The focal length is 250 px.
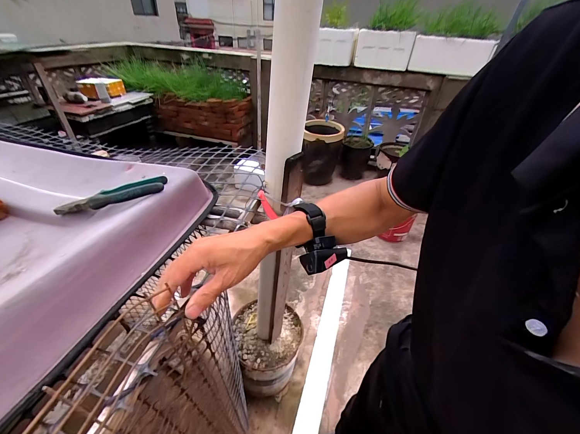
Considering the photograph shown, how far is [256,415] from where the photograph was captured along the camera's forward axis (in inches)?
41.64

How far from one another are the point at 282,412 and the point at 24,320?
111.3cm

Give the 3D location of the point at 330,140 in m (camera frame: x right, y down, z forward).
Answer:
(0.357, -0.684, 2.265)

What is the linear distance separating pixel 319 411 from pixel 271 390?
0.800ft

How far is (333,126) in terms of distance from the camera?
99.66 inches

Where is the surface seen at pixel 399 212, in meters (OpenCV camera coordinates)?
(0.165, -0.006, 0.384)

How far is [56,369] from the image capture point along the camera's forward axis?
26.9 centimetres

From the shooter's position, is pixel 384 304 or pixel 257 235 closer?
pixel 257 235

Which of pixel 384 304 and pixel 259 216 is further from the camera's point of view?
pixel 384 304

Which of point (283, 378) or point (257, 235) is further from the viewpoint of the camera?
point (283, 378)

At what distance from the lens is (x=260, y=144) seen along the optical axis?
2629 mm

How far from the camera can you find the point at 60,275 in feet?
1.014

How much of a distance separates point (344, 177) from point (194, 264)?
8.443ft

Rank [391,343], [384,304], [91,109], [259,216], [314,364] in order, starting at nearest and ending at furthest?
[391,343] < [259,216] < [314,364] < [384,304] < [91,109]

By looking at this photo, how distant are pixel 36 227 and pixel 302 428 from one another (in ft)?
3.802

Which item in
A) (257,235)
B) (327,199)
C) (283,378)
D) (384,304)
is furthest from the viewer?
(384,304)

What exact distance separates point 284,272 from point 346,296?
94.8 centimetres

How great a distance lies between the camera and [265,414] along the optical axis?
1.065 meters

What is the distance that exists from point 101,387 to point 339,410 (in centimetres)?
113.4

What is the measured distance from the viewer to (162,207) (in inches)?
17.05

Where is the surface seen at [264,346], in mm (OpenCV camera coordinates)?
(-96, 490, 962)

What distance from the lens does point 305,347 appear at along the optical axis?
1.299 metres

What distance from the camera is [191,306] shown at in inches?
11.19
